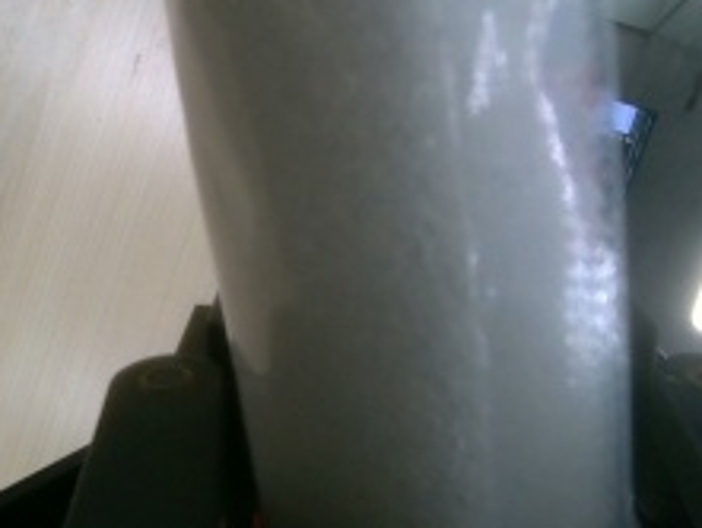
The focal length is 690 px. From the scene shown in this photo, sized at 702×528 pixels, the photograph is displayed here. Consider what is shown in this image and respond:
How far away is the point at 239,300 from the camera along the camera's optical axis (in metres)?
0.068

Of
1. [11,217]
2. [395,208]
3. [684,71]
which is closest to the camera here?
[395,208]

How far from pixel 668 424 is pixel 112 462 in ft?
0.177

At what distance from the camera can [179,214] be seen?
466 mm

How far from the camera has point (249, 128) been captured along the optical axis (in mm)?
61

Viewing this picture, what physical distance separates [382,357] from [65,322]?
339mm

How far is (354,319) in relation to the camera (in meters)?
0.062

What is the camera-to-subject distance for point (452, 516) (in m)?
0.066

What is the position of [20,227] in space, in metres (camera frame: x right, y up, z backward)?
(-0.143, 0.016, -0.294)

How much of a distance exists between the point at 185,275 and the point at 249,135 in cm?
47.4

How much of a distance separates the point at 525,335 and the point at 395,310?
0.012 metres

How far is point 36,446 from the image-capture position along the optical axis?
0.387 meters

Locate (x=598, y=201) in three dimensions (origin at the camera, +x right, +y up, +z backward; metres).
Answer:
(0.023, 0.006, -0.065)

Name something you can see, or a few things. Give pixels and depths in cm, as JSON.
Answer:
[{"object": "bag", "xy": [411, 186], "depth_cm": 5.9}]

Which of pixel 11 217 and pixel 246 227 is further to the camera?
pixel 11 217

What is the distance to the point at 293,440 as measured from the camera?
68 millimetres

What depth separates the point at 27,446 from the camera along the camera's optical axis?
0.376 meters

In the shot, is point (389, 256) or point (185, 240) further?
point (185, 240)
